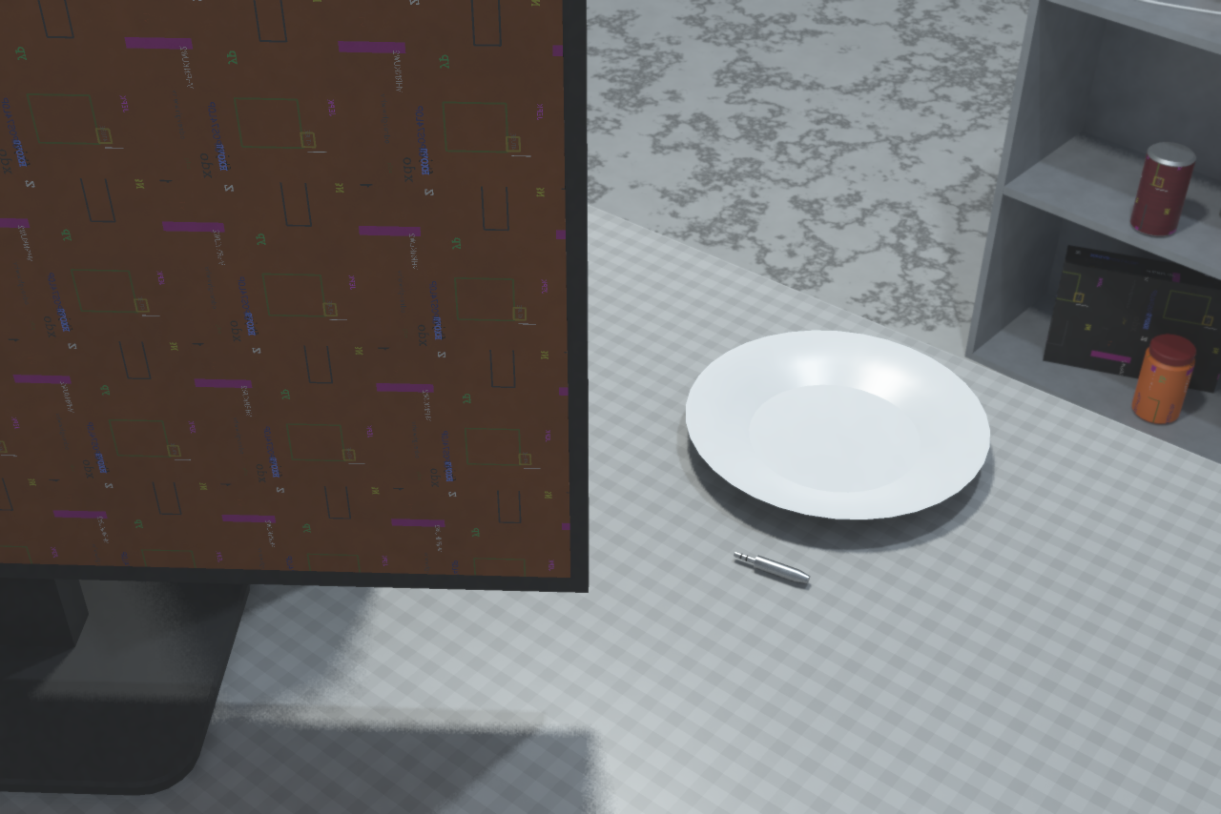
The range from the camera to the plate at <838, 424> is 99.7 centimetres.
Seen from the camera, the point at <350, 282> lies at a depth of 66.6 centimetres.
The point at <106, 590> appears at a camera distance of 86.5 centimetres.
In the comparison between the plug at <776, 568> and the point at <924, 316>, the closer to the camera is the plug at <776, 568>.
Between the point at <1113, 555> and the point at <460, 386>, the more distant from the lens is the point at <1113, 555>.
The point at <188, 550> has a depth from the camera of 77.0 centimetres.
